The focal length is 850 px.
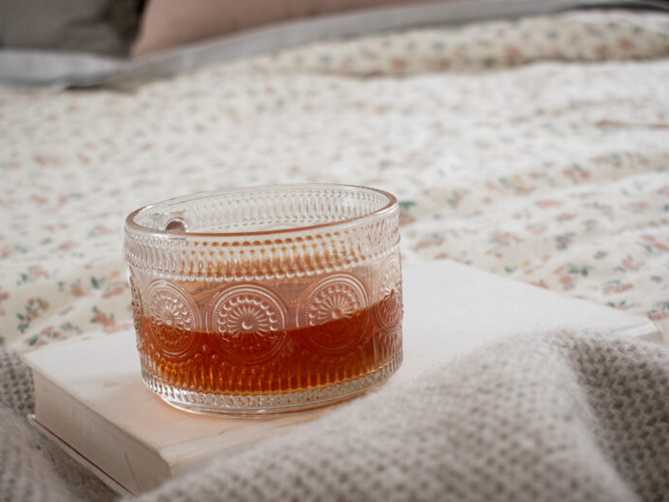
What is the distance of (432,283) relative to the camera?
25.2 inches

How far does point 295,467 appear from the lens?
0.36m

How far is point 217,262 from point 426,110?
1075 millimetres

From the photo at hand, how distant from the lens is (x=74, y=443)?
0.51 metres

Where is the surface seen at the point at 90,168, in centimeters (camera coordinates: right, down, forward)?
(-37, -13, 130)

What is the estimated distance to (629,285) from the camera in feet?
2.47

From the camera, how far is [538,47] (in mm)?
1694

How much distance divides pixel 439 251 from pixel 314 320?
0.43 m

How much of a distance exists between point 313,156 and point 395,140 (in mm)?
147

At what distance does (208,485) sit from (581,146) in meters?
0.94

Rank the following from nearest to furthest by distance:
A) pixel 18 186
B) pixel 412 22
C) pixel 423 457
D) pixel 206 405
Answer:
pixel 423 457 < pixel 206 405 < pixel 18 186 < pixel 412 22

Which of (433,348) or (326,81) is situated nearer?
(433,348)

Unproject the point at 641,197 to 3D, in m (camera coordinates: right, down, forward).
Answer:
(0.35, -0.06, 0.97)

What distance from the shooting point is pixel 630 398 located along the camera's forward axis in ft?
1.42

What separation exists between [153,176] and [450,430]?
3.00 ft

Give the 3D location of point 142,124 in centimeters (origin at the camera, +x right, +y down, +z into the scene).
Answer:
(-34, -23, 152)

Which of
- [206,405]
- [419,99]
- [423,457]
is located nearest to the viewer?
[423,457]

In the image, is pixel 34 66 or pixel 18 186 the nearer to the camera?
pixel 18 186

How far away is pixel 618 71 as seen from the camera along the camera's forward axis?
5.03ft

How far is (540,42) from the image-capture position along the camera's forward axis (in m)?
1.70

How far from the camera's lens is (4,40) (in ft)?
6.77

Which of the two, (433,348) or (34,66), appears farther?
(34,66)

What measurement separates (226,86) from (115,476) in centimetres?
128
